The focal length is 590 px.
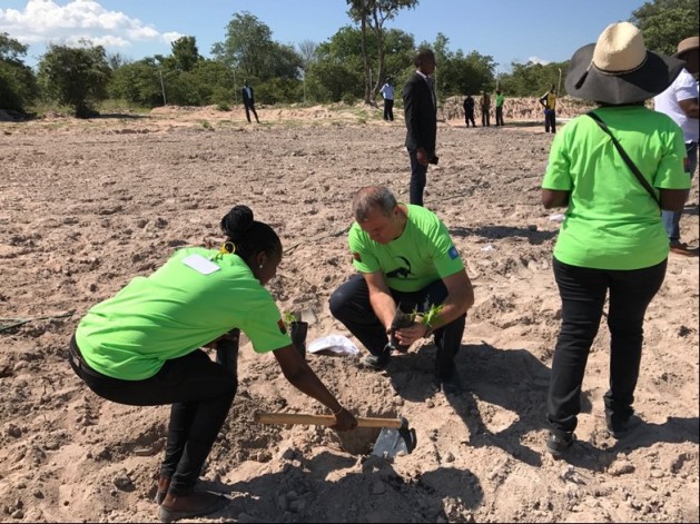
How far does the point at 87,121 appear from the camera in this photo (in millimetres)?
20906

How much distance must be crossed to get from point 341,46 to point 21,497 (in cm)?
4898

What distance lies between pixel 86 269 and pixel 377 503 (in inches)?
133

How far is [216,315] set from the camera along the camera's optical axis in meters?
2.00

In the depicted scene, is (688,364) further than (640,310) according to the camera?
Yes

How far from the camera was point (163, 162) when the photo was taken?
988 centimetres

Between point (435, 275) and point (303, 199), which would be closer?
point (435, 275)

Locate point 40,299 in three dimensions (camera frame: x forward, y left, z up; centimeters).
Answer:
(416, 219, -27)

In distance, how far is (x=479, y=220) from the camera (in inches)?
234

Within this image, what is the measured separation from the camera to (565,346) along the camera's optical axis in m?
2.31

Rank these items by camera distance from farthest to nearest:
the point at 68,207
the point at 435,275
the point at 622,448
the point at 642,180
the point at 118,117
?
the point at 118,117 → the point at 68,207 → the point at 435,275 → the point at 622,448 → the point at 642,180

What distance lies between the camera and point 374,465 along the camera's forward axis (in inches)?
98.9

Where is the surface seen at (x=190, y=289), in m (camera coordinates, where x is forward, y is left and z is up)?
(2.00, 0.54, -0.09)

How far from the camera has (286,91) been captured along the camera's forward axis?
37.8m

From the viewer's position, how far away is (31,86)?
26844 mm

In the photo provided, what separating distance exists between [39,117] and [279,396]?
24.2m

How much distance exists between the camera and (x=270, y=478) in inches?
97.4

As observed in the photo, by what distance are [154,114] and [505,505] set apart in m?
26.5

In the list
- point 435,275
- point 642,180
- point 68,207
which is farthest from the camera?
point 68,207

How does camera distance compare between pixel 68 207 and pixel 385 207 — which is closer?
pixel 385 207

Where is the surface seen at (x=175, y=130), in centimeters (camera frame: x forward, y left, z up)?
(1648, 490, 368)

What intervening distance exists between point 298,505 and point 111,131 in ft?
51.3

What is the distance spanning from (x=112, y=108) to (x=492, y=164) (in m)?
24.6
